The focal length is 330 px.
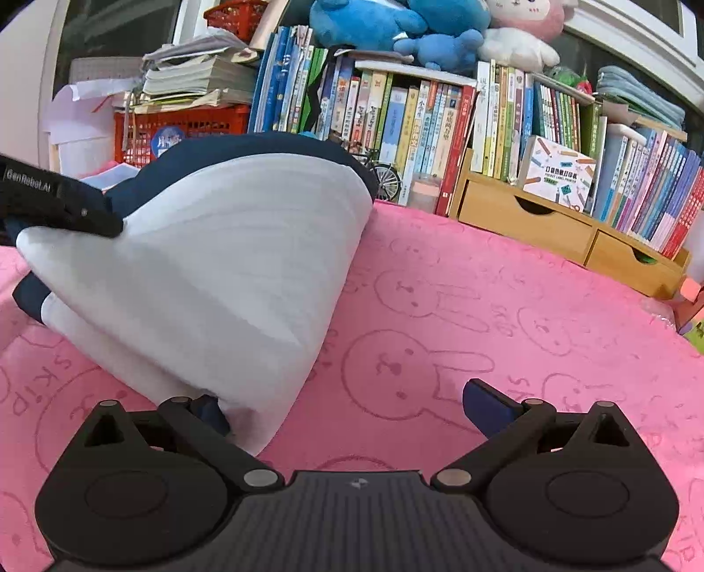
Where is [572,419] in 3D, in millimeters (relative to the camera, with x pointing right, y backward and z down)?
(62, -77, 33)

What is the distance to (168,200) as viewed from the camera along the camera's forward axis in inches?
7.07

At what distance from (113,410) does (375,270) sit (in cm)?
25.8

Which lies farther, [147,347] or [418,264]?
[418,264]

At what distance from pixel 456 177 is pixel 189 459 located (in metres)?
0.514

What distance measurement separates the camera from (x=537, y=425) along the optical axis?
74mm

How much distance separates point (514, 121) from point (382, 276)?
0.406 m

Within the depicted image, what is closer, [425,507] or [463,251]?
[425,507]

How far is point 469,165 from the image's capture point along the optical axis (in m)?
0.461

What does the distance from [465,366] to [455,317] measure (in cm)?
6.0

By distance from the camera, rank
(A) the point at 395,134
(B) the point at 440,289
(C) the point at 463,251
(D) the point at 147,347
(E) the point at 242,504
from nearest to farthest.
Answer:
(E) the point at 242,504 < (D) the point at 147,347 < (B) the point at 440,289 < (C) the point at 463,251 < (A) the point at 395,134

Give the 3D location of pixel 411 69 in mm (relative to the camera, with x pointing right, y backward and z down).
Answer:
(84, -419, -372)

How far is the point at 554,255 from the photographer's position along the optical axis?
45.9 centimetres

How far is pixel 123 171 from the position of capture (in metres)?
0.511

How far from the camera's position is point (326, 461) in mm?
137

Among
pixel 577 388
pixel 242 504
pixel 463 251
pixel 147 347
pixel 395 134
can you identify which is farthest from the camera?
pixel 395 134

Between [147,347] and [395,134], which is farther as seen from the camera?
[395,134]

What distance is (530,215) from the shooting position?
0.456 metres

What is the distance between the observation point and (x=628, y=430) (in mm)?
61

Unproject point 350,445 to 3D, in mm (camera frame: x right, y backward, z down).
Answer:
(-4, -147, 66)

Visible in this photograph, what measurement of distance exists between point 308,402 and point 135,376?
88mm

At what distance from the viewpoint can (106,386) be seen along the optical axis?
0.133 meters

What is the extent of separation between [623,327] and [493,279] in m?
0.189
